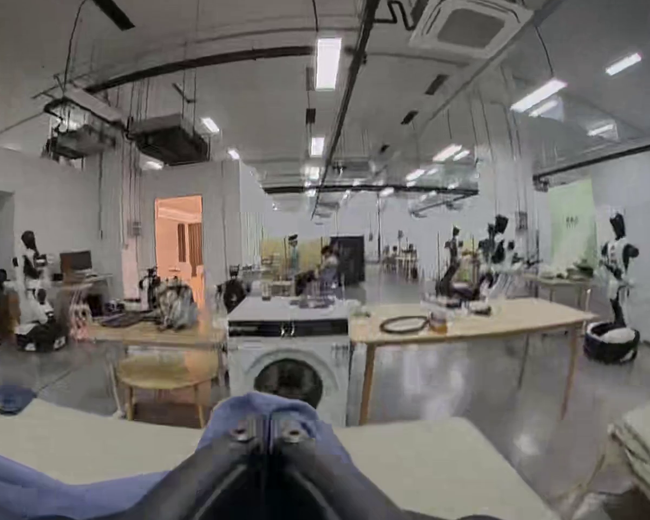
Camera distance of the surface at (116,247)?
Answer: 5188 millimeters
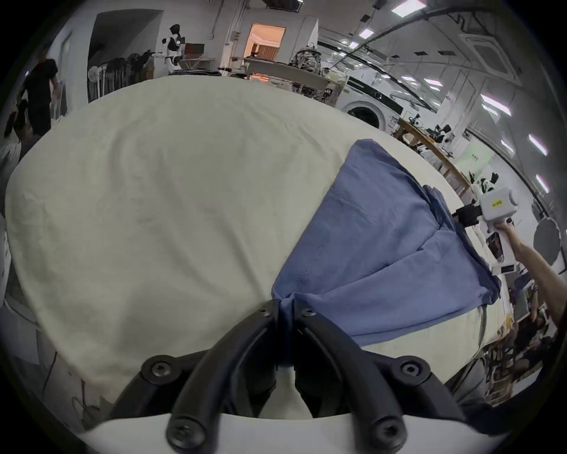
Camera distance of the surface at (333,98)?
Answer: 1179 millimeters
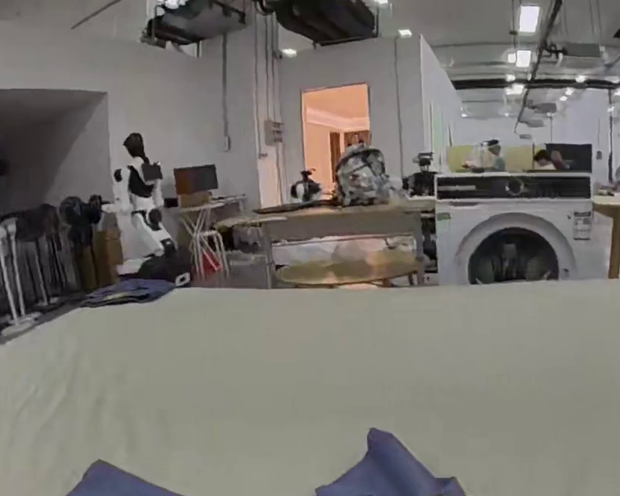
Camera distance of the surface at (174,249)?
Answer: 4154 millimeters
